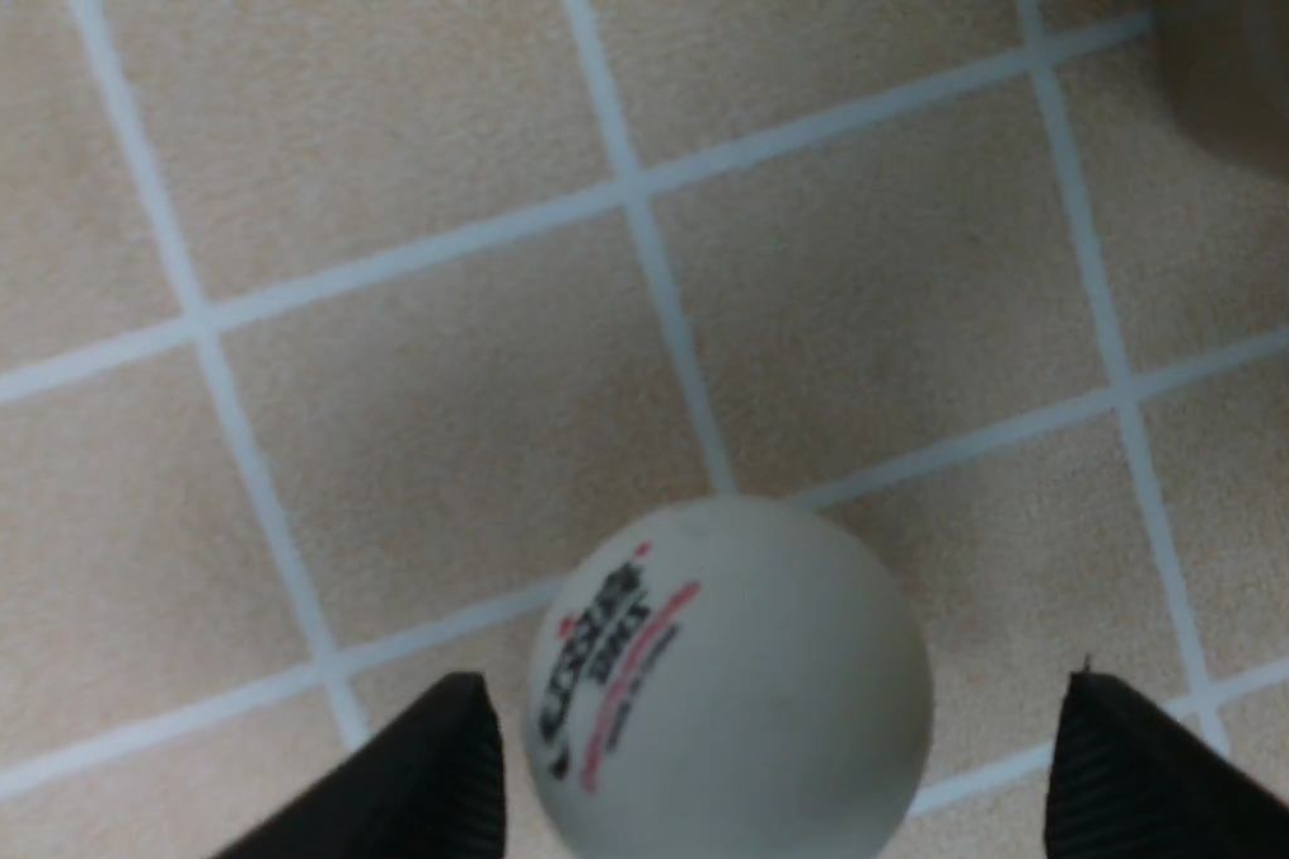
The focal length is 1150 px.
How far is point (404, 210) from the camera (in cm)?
12.4
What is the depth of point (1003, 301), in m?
0.13
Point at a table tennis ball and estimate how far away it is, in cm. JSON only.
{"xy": [730, 713], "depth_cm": 9.6}
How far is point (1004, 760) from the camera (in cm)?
14.0
